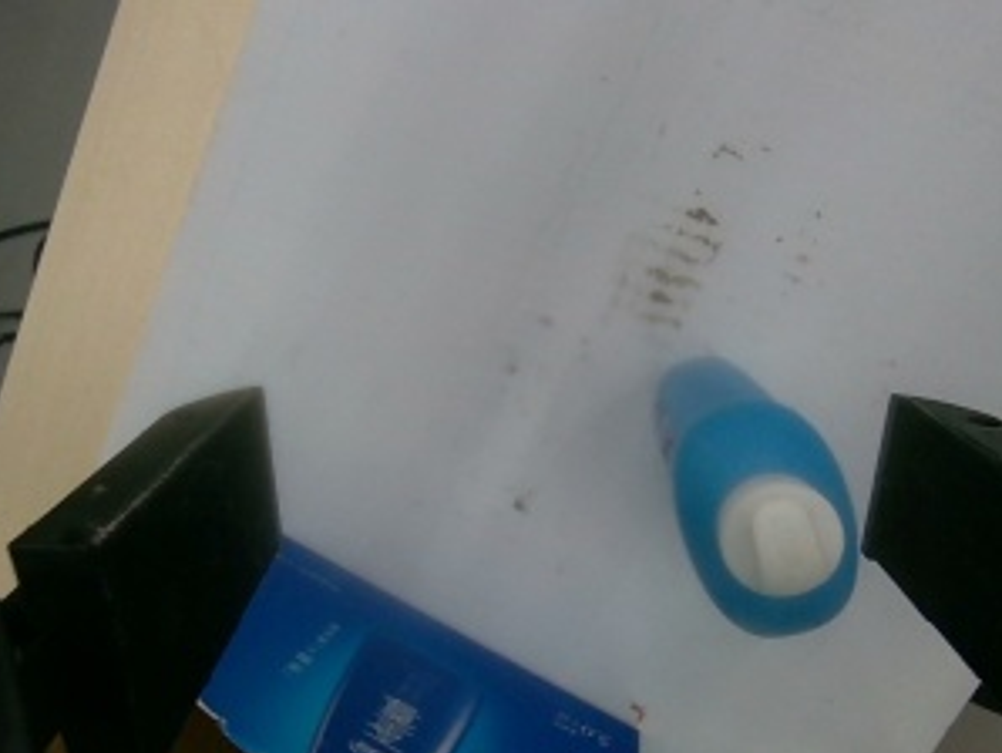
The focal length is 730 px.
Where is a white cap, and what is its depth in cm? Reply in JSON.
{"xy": [781, 529], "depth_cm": 19.3}
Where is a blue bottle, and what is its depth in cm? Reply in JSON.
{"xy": [758, 479], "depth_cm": 20.4}
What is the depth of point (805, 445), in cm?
21.5
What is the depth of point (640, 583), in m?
0.401
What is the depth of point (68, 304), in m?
0.443
